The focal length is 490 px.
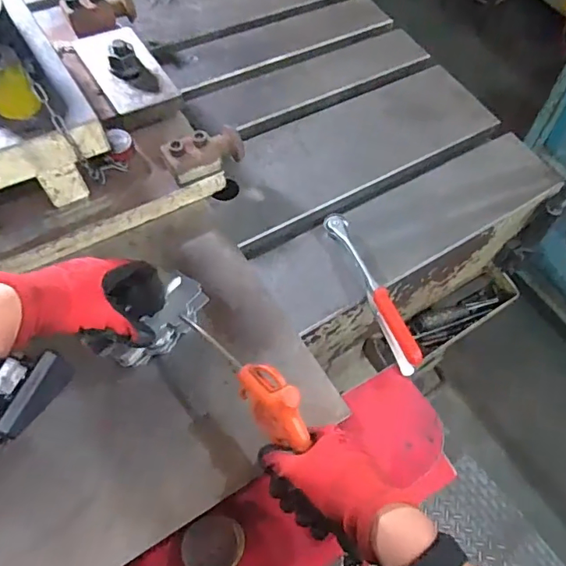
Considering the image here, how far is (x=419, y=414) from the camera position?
51.8 cm

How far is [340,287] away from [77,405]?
1.021 feet

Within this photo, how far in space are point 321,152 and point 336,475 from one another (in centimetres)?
50.1

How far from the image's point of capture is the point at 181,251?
0.634 m

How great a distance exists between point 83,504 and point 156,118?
46.3 centimetres

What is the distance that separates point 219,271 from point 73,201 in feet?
0.626

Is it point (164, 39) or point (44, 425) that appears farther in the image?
point (164, 39)

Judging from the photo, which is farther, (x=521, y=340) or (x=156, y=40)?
(x=521, y=340)

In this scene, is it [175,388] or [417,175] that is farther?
[417,175]

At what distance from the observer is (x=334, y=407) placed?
0.530 m

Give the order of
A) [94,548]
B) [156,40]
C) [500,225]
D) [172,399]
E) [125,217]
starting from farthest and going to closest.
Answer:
[156,40] > [500,225] > [125,217] > [172,399] > [94,548]

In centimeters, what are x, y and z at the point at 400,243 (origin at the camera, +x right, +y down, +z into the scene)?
(16.2, -5.4, 66.0)

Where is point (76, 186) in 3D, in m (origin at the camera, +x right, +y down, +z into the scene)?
(-0.235, -0.110, 0.614)

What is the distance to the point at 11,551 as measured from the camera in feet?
1.564

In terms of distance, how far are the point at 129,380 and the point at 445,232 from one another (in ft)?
1.439

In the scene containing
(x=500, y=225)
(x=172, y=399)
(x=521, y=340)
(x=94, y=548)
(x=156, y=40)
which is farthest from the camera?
(x=521, y=340)

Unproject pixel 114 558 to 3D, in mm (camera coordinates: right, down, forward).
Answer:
(-152, 254, 470)

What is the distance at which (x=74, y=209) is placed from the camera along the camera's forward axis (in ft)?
2.065

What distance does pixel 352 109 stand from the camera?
2.634 ft

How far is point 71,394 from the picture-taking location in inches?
20.89

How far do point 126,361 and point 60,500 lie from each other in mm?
141

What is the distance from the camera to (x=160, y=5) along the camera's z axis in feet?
3.085

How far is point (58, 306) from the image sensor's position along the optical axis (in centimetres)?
43.7
